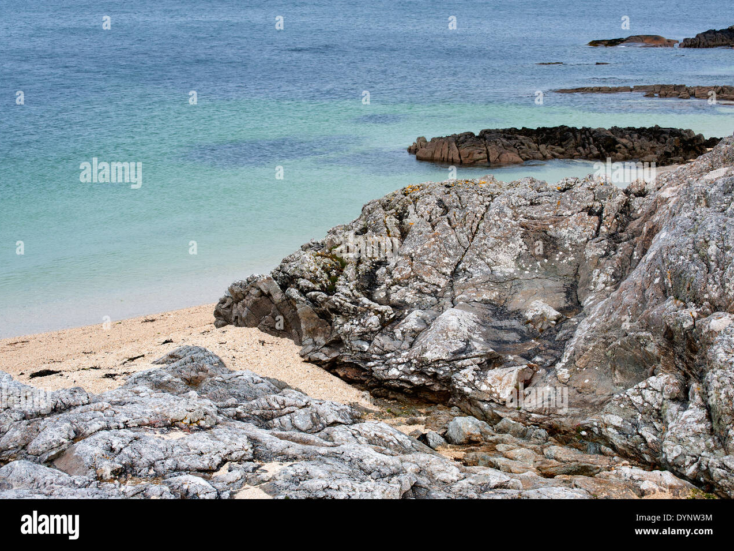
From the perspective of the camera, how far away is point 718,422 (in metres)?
7.04

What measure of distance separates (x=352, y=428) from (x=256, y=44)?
214 feet

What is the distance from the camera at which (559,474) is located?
7.51 meters

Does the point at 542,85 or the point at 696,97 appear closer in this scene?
the point at 696,97

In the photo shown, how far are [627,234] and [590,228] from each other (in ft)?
2.20

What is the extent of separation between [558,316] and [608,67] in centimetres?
5560

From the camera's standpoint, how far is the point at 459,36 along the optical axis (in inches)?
3110

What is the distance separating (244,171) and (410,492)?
23.9 m

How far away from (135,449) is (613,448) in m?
5.88

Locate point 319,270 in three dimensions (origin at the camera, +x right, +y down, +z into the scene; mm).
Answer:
(-934, -90, 11953)

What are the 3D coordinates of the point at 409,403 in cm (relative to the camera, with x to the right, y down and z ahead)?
(70, 214, 1023)

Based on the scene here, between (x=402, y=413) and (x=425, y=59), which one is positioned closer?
(x=402, y=413)

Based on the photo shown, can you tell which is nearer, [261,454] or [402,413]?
[261,454]

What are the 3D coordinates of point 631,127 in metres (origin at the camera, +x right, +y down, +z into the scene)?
(13.65, -7.61, 31.57)

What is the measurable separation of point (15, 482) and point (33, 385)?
5225mm

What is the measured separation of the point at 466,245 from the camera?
12.0 meters

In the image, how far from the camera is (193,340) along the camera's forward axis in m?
12.5

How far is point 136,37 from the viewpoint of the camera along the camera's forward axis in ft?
215

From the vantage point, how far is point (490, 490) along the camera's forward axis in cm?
676

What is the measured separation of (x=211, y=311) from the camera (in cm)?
1561

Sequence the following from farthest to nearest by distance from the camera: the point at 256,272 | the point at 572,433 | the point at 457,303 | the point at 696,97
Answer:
the point at 696,97
the point at 256,272
the point at 457,303
the point at 572,433

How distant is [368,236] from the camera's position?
12430 mm

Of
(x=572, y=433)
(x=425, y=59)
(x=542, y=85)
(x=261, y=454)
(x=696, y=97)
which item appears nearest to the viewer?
(x=261, y=454)
